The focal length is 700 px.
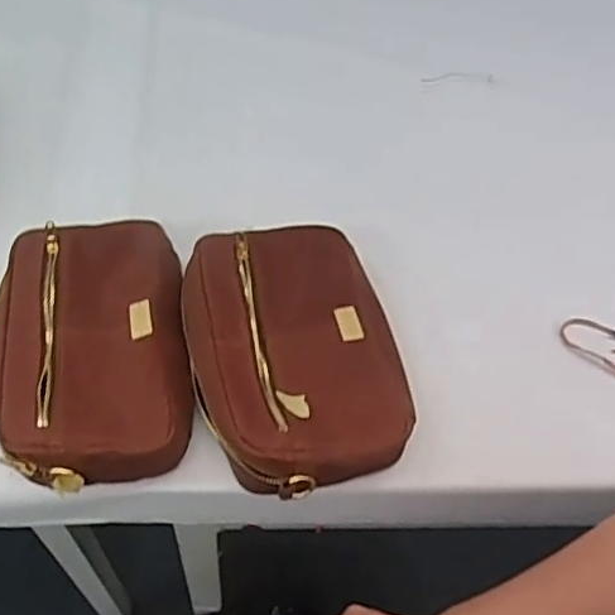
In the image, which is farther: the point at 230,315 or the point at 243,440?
the point at 230,315

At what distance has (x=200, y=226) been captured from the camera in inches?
48.25

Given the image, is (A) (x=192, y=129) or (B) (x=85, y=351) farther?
(A) (x=192, y=129)

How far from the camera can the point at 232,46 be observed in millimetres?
940

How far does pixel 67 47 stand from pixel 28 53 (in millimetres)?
70

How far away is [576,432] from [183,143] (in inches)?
30.62

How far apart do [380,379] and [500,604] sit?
160 mm

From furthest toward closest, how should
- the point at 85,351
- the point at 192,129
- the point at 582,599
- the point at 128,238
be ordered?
the point at 192,129 → the point at 128,238 → the point at 85,351 → the point at 582,599

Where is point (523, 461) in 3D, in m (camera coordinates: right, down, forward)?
(0.147, 0.107, 0.509)

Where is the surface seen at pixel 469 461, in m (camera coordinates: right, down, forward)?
(0.109, 0.107, 0.503)

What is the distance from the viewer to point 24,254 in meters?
0.512

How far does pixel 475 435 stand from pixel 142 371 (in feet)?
0.787

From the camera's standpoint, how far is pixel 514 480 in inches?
19.73

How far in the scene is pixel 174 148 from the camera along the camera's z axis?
1116 mm

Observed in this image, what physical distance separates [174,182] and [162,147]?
0.074 metres

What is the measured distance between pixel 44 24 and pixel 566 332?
2.730ft

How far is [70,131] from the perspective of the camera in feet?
3.613

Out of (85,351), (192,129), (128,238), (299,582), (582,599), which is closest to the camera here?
(582,599)

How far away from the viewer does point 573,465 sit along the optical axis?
51.1 cm

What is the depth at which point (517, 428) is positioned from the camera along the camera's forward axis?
52.6 cm

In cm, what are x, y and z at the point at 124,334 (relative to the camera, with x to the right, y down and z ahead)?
(-13.1, 1.9, 48.6)

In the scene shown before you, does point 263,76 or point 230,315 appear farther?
point 263,76

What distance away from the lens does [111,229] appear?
0.529 m
